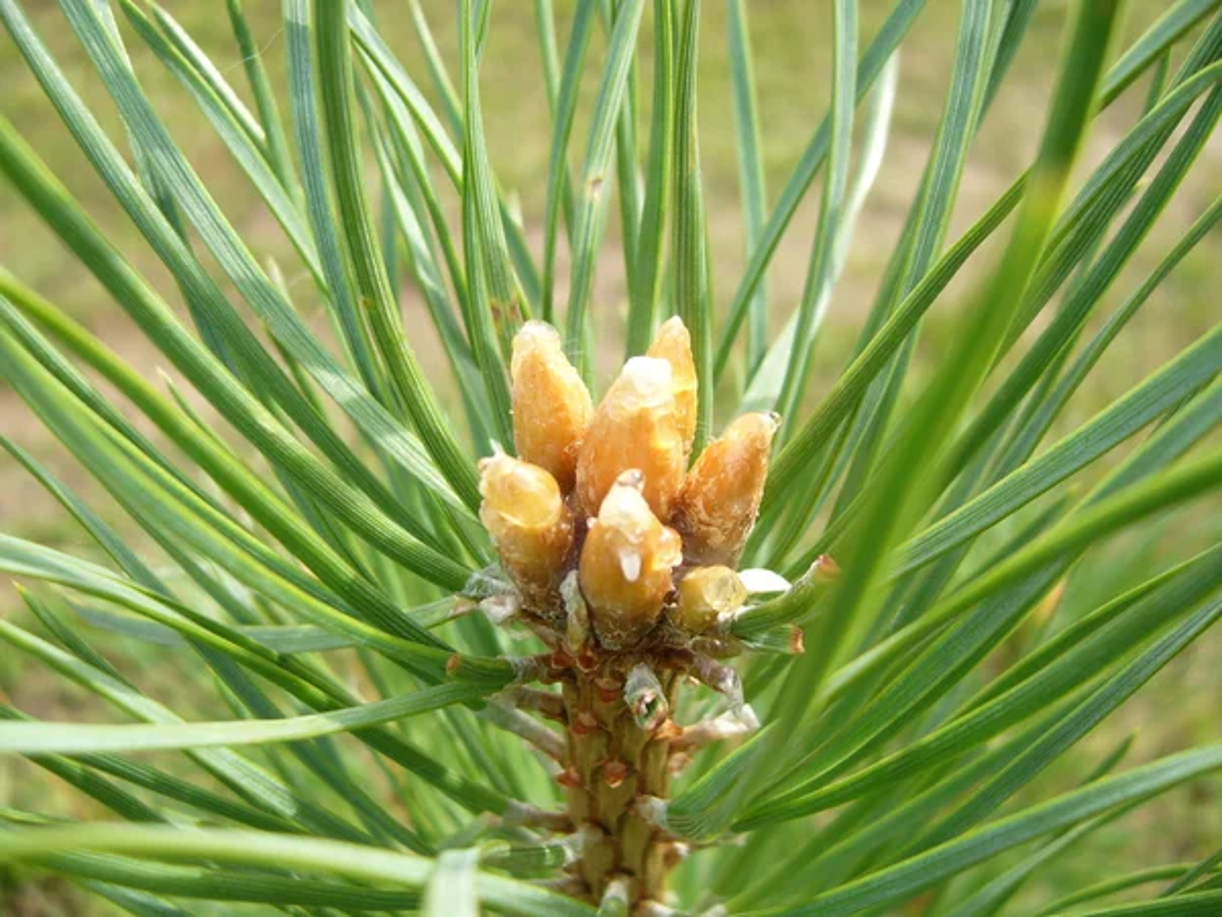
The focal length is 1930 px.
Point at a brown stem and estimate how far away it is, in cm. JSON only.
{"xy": [616, 783], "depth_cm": 13.9}
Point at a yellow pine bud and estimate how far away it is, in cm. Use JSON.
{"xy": [626, 565], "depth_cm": 11.9}
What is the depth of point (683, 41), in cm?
13.0
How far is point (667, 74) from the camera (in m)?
0.131
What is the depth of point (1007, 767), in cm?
12.4
